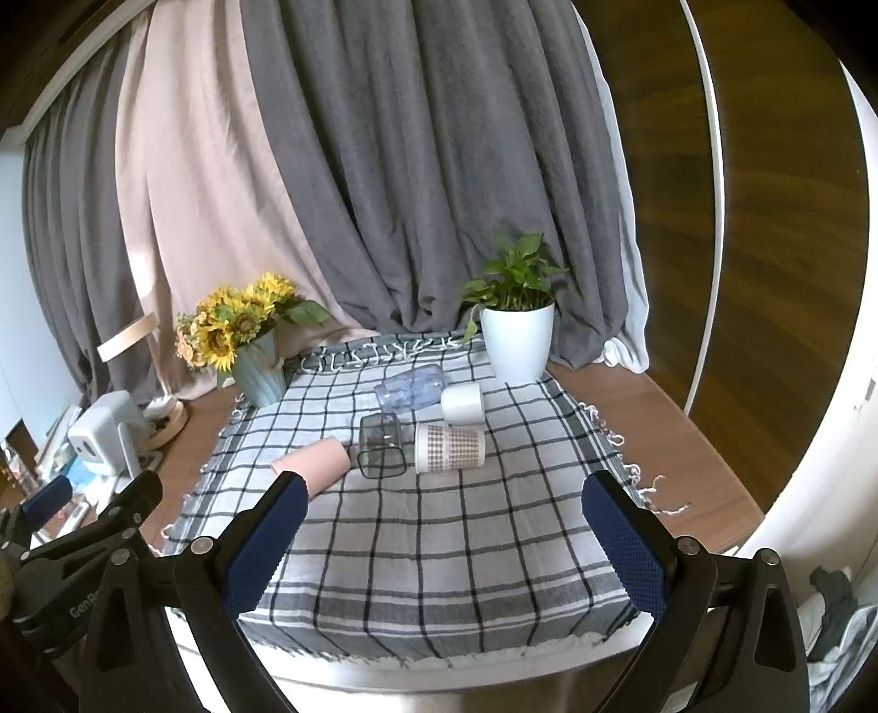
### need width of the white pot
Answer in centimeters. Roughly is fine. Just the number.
12

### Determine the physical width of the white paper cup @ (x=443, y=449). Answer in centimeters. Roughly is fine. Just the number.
6

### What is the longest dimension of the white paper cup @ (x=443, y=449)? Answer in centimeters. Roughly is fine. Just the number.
9

